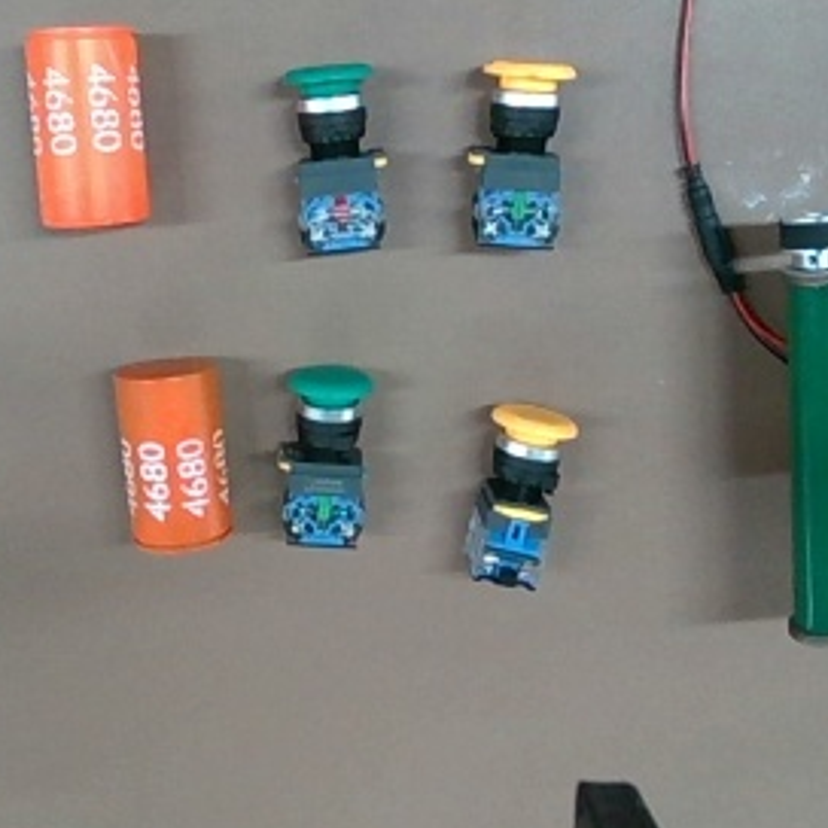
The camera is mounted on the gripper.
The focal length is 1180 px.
Q: How long is the orange cylinder @ <86, 83>, measured along its longest visible side? Answer in m. Round it.
A: 0.08
Q: Give the depth of the green-capped button @ <330, 388> relative to the camera. Answer in m. Round it.
A: 0.51
Q: I need the actual distance from the green-capped button @ <330, 388> to the orange cylinder @ <86, 83>, not the on-screen one. Answer in m. Round it.
A: 0.16
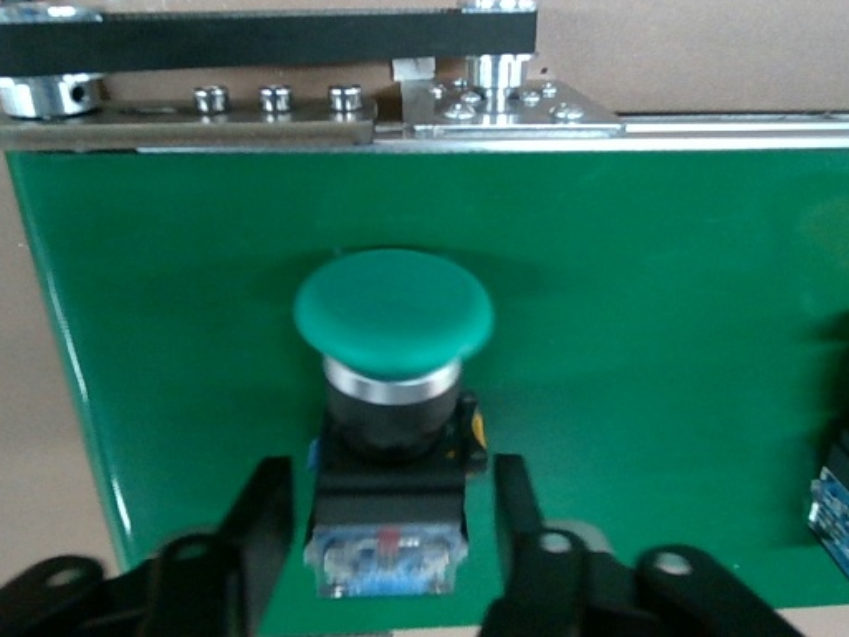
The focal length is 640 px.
Q: How long is the green-capped button, measured along its longest visible side? Answer in m. Round it.
A: 0.04
Q: Give the depth of the green-capped button relative to the camera. Answer in m. Round it.
A: 0.13
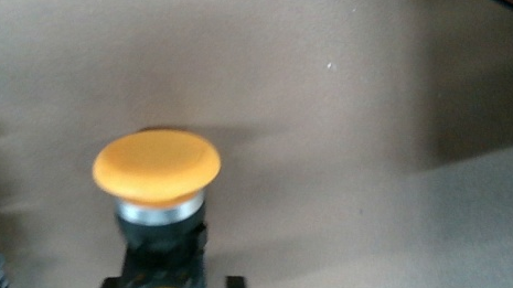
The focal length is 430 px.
Q: Give the depth of the orange-yellow button @ <156, 167> relative to the camera. Answer in m. Round it.
A: 0.13
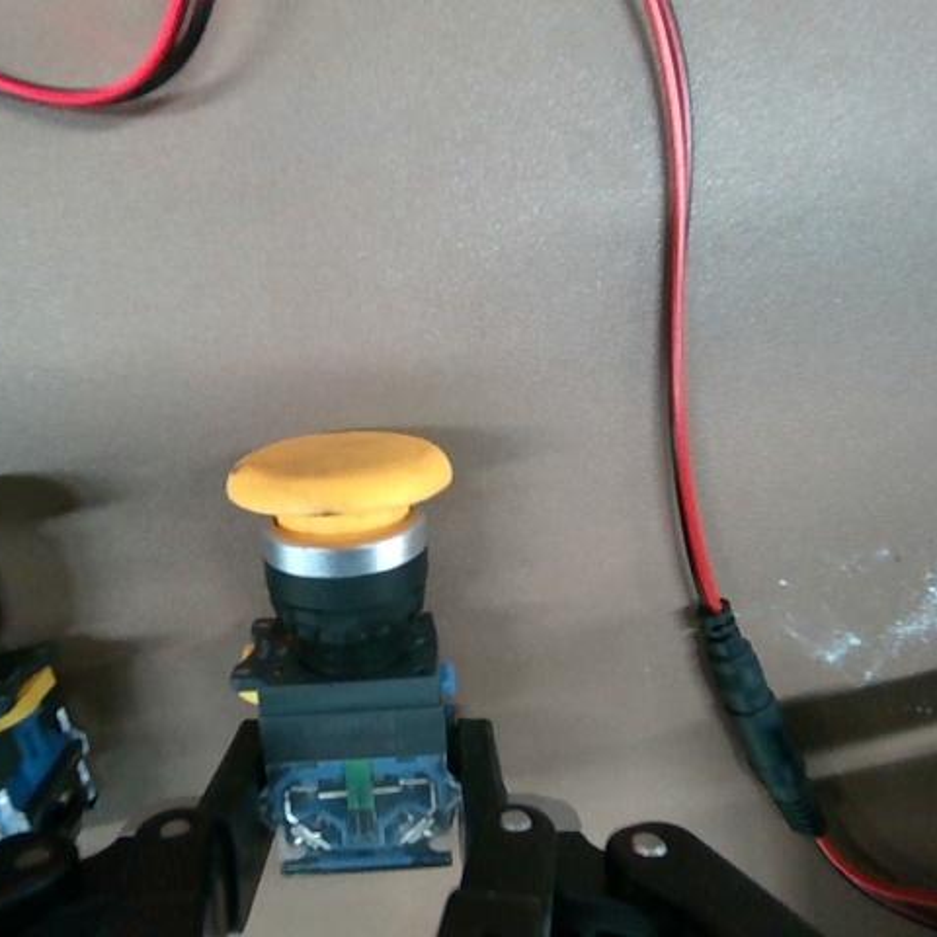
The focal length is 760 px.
Q: Give the depth of the black connector relative to the camera. Answer in m. Round it.
A: 0.16
